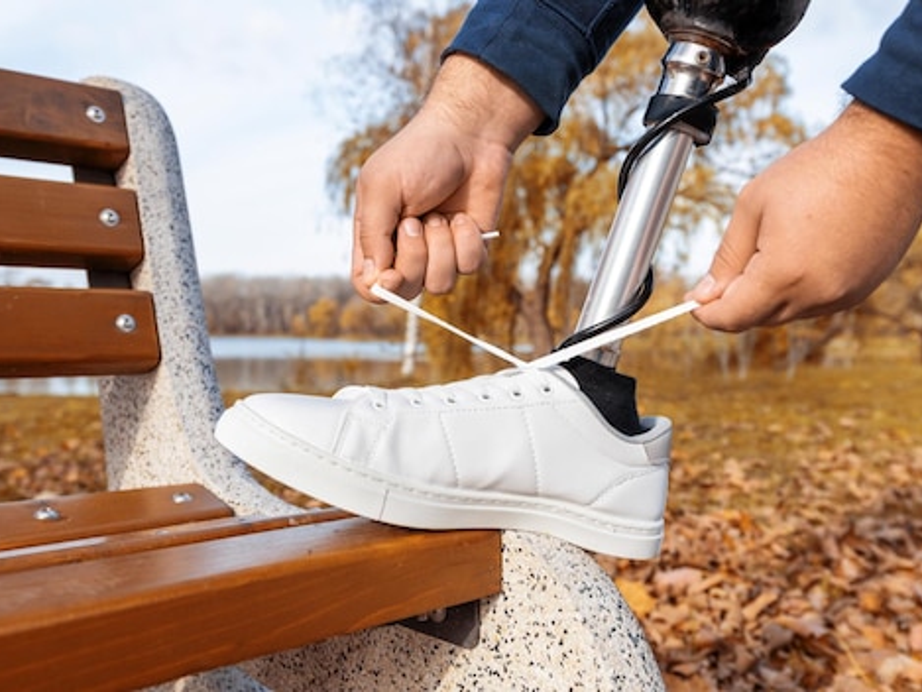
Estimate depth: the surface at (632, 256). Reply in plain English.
99.0 cm, roughly.
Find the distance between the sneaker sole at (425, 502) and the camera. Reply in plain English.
87.3 cm or so.
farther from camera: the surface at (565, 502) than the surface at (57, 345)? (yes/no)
no
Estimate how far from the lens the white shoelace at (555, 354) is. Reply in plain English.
Roughly 95.8 cm.
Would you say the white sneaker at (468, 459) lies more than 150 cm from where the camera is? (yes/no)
no
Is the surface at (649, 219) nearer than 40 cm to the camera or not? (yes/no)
no
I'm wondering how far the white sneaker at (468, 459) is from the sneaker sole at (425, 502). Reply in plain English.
It's about 4.1 cm.
